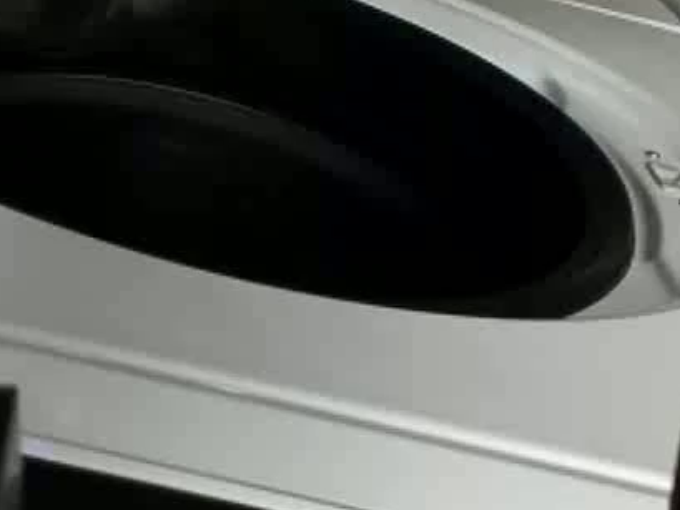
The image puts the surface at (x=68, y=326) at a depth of 0.366 meters.
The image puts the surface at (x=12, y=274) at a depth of 0.379 meters.
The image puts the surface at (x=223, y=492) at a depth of 0.328 meters.
